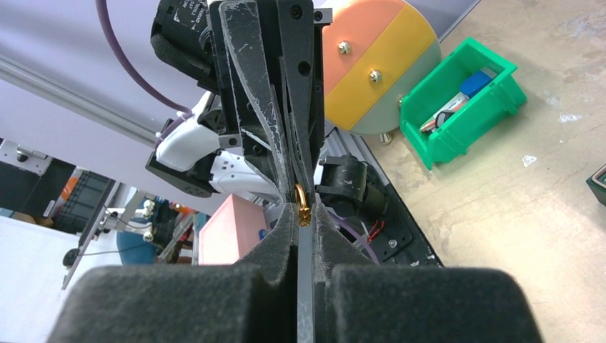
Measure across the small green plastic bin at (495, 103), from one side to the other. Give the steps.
Real span ~ 13.0 cm
Edge pixels: (430, 72), (485, 132)
Apparent span = sqrt((485 - 430)**2 + (132 - 72)**2) = 81 px
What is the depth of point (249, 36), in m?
0.177
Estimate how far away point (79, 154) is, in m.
0.785
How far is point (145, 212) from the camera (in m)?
1.487
